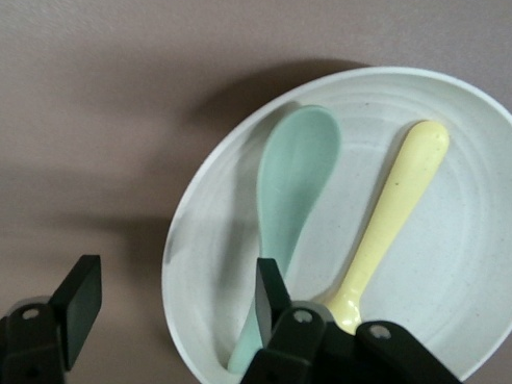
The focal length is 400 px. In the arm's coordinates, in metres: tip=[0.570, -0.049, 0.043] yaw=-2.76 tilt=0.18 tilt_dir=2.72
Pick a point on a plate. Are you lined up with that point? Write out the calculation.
Plate: at (453, 280)
Going straight down, the gripper lands at: (173, 257)
Offset right in the picture ≈ 0.165 m
Offset up in the picture ≈ -0.040 m
Picture right, in the arm's axes = (cos(yaw), sin(yaw)) = (cos(-2.76), sin(-2.76)) = (-0.928, -0.372)
Picture up, in the arm's axes = (-sin(yaw), cos(yaw)) = (0.372, -0.928)
Move = offset right * picture right + offset up * picture up = 0.165 * (-0.928, -0.372) + (-0.040) * (0.372, -0.928) = (-0.168, -0.024) m
Target = tip + move = (0.570, -0.049) + (-0.168, -0.024) = (0.402, -0.073) m
Length of the move = sqrt((-0.168)^2 + (-0.024)^2) = 0.170 m
Lined up (within 0.02 m)? 0.170 >= 0.02, so no
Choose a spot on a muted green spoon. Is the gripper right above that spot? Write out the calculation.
Muted green spoon: at (300, 154)
Going straight down, the gripper lands at: (173, 257)
Offset right in the picture ≈ 0.063 m
Offset up in the picture ≈ 0.046 m
Picture right, in the arm's axes = (cos(yaw), sin(yaw)) = (cos(-2.76), sin(-2.76)) = (-0.928, -0.372)
Picture up, in the arm's axes = (-sin(yaw), cos(yaw)) = (0.372, -0.928)
Move = offset right * picture right + offset up * picture up = 0.063 * (-0.928, -0.372) + 0.046 * (0.372, -0.928) = (-0.041, -0.066) m
Target = tip + move = (0.570, -0.049) + (-0.041, -0.066) = (0.529, -0.115) m
Length of the move = sqrt((-0.041)^2 + (-0.066)^2) = 0.078 m
Lined up (within 0.02 m)? 0.078 >= 0.02, so no
